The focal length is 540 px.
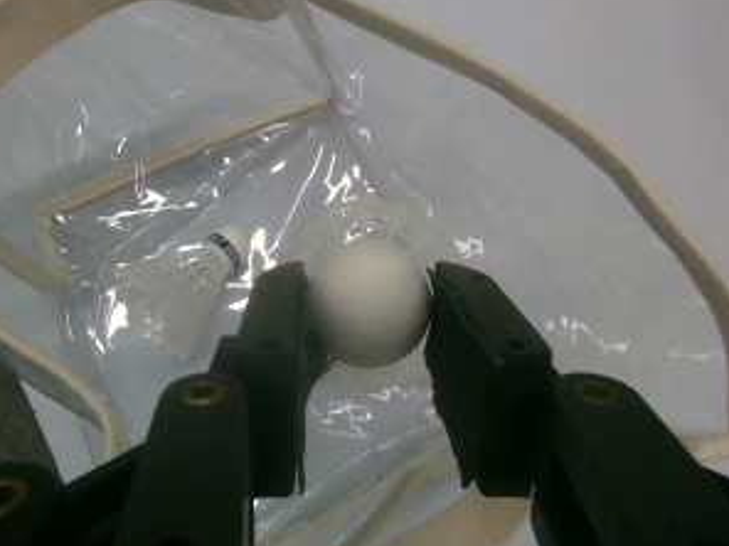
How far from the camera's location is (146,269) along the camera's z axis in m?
0.28

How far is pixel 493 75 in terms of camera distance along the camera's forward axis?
0.526ft

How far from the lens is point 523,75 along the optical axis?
0.41 meters

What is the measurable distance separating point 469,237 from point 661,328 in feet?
0.52

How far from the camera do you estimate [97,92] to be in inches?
12.92

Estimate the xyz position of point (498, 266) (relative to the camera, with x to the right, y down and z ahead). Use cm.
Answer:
(9.2, -0.4, 37.9)

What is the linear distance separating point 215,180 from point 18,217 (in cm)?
11.9

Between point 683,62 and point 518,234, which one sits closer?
point 518,234

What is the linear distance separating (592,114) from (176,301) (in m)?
0.34

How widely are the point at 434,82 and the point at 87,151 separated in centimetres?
24.3

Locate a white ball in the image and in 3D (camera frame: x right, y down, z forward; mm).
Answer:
(368, 303), at (0, 5, 95)

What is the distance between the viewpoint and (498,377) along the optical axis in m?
0.07

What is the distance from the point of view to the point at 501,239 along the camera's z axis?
1.259ft

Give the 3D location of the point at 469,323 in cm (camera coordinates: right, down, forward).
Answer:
(1.6, 0.8, 8.6)

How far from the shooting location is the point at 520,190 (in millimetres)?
395

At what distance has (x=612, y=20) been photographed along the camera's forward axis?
44.1 centimetres

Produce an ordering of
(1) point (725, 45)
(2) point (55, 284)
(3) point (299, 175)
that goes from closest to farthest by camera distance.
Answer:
(2) point (55, 284) → (3) point (299, 175) → (1) point (725, 45)

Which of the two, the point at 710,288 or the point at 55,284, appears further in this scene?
the point at 55,284

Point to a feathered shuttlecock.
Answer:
(193, 281)
